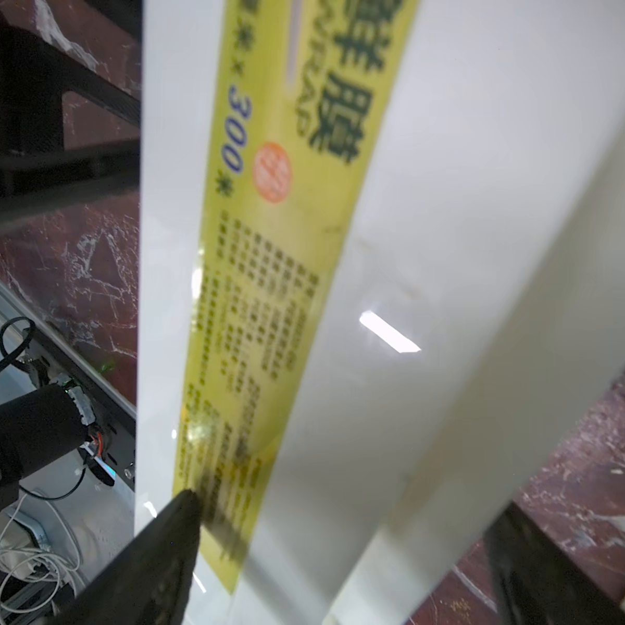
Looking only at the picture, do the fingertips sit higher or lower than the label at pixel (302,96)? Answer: In the picture, the fingertips appear lower than the label at pixel (302,96).
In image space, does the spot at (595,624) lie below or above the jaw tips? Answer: In the image, the spot at (595,624) is below the jaw tips.
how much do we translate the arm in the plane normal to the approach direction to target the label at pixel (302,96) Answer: Roughly 0.2 in to the left and 3.6 in up.
